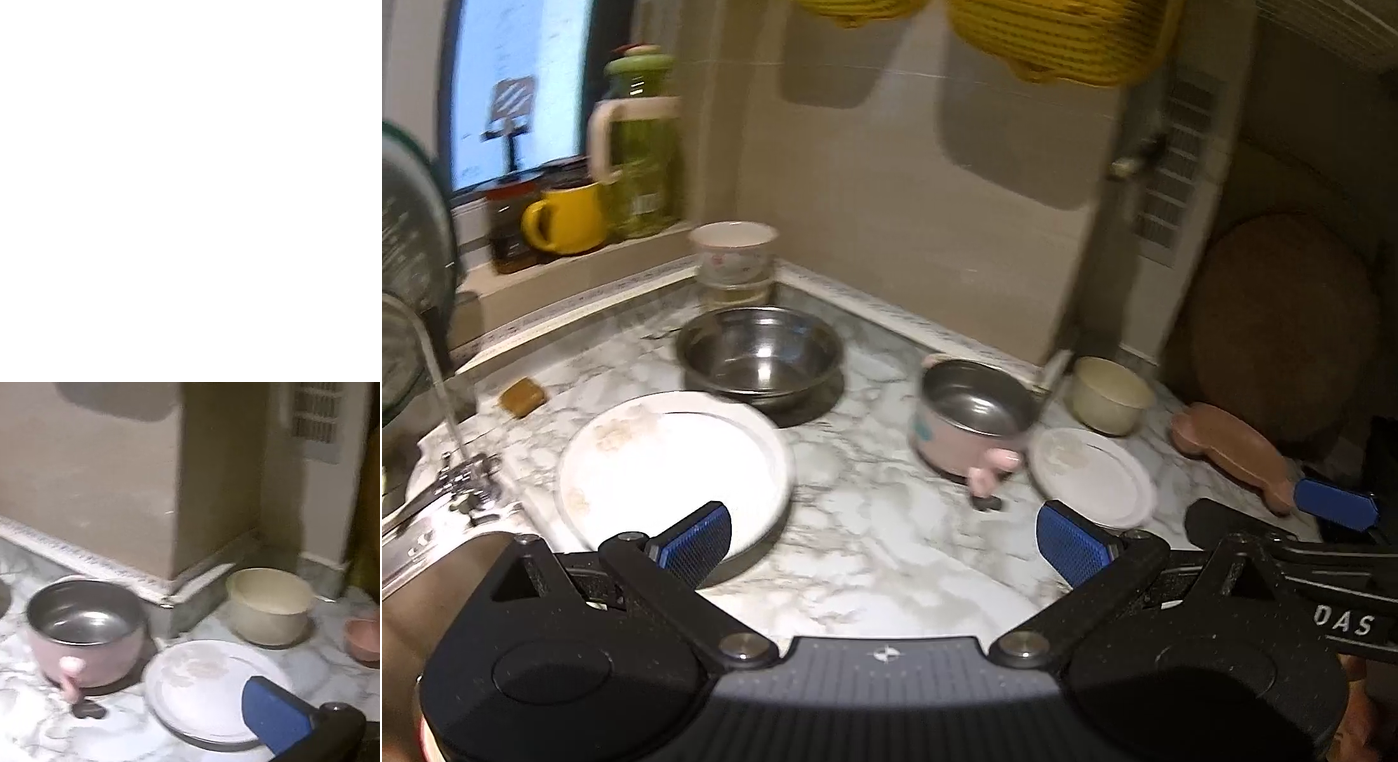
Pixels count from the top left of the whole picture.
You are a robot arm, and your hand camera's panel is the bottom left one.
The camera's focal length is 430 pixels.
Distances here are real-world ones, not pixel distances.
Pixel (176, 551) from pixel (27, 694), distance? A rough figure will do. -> From pixel (176, 551) to pixel (27, 694) it is 23cm.
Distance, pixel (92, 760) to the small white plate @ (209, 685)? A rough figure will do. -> The distance from pixel (92, 760) to the small white plate @ (209, 685) is 16cm.
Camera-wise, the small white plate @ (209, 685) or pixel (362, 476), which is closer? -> Weighing the small white plate @ (209, 685) against pixel (362, 476) for camera distance, the nearer is the small white plate @ (209, 685).
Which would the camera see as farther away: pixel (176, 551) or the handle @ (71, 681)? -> Of the pair pixel (176, 551) and the handle @ (71, 681), the one farther out is pixel (176, 551).
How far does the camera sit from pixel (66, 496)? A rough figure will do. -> The camera sees pixel (66, 496) at a depth of 56cm.
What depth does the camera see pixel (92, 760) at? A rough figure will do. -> The estimated depth of pixel (92, 760) from the camera is 36cm.
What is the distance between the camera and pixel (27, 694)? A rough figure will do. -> The depth of pixel (27, 694) is 42cm.
